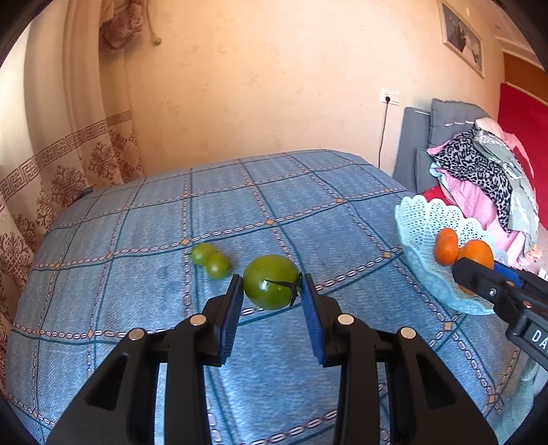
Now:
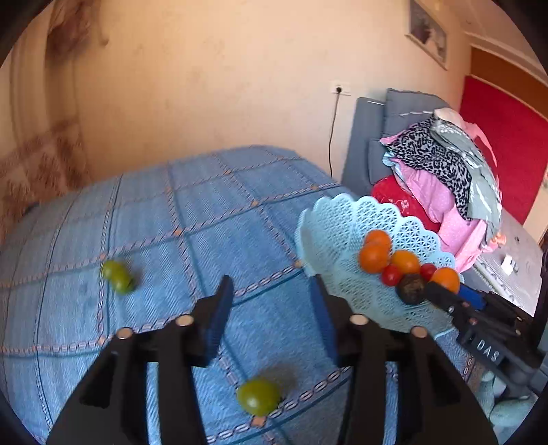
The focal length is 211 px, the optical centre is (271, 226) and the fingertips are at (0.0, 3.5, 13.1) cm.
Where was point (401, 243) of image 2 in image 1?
[463, 241]
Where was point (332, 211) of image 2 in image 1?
[411, 209]
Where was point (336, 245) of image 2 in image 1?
[415, 240]
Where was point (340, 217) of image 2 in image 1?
[417, 216]
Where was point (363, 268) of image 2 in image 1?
[438, 260]
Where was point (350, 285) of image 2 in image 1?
[430, 273]
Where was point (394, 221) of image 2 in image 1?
[457, 222]
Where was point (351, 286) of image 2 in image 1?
[431, 274]
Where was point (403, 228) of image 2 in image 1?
[465, 228]
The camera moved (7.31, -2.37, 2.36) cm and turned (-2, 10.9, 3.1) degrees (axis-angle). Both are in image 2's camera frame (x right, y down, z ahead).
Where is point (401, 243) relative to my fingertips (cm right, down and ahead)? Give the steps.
Match in image 1: (463, 241)
Lens distortion: noticeable, but triangulation still works here
With the camera's turn undone = (463, 241) rotated by (2, -10.9, -3.1) degrees = (400, 224)
Disparity in y = 224 - 243 = -19 px
Pixels from centre = 224 - 226 = -2 px
Depth = (focal length · move down - pixels from centre · move ahead) / disparity = (211 · (-2.37) - (-2) · 2.36) / (-19) = (-500.07 - (-4.72)) / (-19) = -495.35 / (-19) = 26.1 cm
Right of the camera ≈ 18.7 cm
Down from the camera ≈ 2.5 cm
From the fingertips = (right, down, depth) - fingertips = (18.7, 2.5, 26.1) - (0.0, 3.5, 13.1) = (18.7, -1.0, 13.0) cm
Between the fingers? no
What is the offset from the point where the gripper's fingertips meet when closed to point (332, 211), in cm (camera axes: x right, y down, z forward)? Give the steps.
Match in image 1: (411, 209)
Lens distortion: too large to triangulate
Depth by eye ≈ 26.6 cm
Right of the camera ≈ 7.9 cm
Down from the camera ≈ -1.9 cm
From the fingertips = (right, down, depth) - fingertips = (7.9, -1.9, 26.6) - (0.0, 3.5, 13.1) = (7.9, -5.4, 13.5) cm
Between the fingers? no
